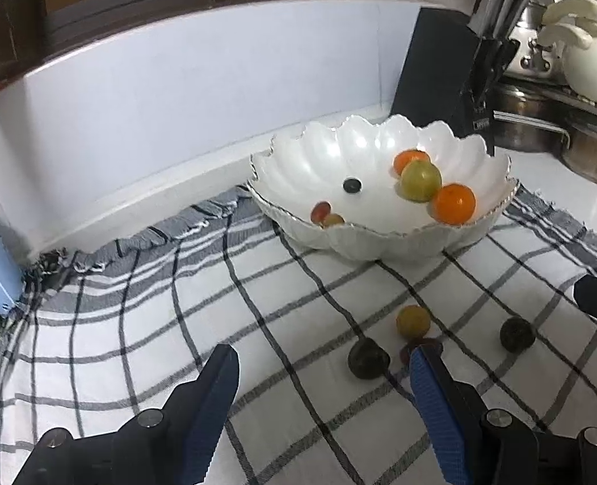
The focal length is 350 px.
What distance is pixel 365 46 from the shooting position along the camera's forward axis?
1.587 ft

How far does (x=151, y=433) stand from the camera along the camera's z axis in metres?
0.068

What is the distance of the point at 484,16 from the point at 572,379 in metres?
0.389

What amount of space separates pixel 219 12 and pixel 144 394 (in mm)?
420

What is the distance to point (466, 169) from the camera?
383mm

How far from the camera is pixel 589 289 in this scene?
4.67 inches

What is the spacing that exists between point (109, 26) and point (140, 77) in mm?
152

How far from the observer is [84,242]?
1.265ft

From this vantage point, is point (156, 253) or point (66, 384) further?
point (156, 253)

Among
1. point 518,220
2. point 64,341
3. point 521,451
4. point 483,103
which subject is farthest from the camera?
point 483,103

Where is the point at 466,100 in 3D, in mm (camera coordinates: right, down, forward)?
(218, -192, 396)

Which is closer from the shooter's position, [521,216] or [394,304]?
[394,304]

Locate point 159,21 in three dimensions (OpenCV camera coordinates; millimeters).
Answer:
(-177, -276, 346)

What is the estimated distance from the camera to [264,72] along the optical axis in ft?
1.415

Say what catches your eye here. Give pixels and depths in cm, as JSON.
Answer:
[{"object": "white scalloped bowl", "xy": [374, 143], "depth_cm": 45.9}, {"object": "yellow fruit", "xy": [412, 321], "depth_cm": 23.9}]

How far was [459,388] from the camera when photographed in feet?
0.274

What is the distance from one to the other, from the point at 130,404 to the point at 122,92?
1.092ft

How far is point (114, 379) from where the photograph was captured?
0.247 meters
